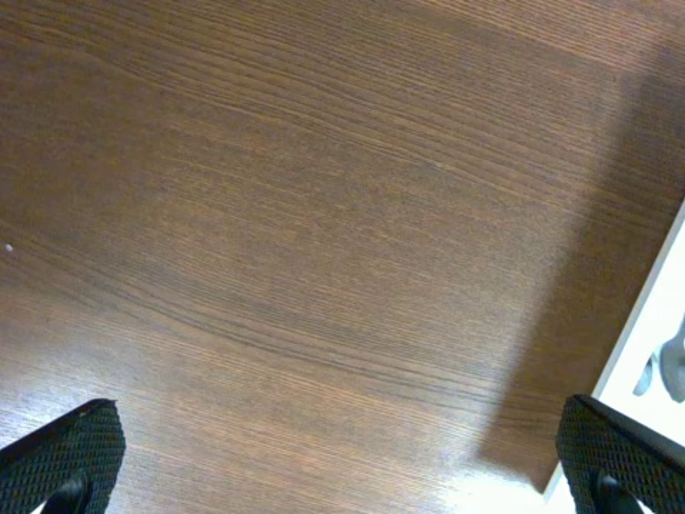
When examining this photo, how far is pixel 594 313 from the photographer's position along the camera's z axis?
342mm

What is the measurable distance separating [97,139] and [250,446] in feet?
0.83

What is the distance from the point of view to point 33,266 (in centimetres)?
34.2

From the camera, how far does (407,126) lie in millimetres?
325

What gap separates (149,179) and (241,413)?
18.8 cm

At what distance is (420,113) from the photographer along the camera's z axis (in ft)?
1.06

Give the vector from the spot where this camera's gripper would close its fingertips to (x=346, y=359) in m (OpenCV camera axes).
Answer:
(0.003, 0.043, 0.254)

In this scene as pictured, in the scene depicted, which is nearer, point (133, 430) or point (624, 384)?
point (624, 384)

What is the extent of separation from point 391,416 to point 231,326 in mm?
140

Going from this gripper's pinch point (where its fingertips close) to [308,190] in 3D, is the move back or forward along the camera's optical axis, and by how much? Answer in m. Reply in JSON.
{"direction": "forward", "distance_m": 0.237}

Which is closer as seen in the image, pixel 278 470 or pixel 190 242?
pixel 190 242

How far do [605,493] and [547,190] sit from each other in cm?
28.2

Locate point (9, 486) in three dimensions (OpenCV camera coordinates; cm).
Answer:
(-4.7, 3.2, 6.5)

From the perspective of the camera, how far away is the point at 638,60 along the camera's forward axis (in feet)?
1.04

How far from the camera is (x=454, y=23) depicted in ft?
1.03

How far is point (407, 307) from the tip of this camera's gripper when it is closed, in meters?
0.25

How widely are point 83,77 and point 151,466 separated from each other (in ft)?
0.97

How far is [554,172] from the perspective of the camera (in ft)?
1.08

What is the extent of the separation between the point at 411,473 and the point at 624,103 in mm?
314

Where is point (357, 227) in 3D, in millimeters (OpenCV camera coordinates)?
(11, -21, 335)

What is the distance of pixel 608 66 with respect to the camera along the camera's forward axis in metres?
0.32

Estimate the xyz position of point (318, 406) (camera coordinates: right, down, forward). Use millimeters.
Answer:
(-18, 114, 354)

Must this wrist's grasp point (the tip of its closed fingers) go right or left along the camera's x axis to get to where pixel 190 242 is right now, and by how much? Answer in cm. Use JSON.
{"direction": "left", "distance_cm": 11.0}

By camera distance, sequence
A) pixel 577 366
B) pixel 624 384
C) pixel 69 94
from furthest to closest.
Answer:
pixel 577 366
pixel 69 94
pixel 624 384

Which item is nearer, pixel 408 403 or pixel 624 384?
pixel 624 384

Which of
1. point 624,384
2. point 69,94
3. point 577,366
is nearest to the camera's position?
point 624,384

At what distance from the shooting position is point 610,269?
33.7 cm
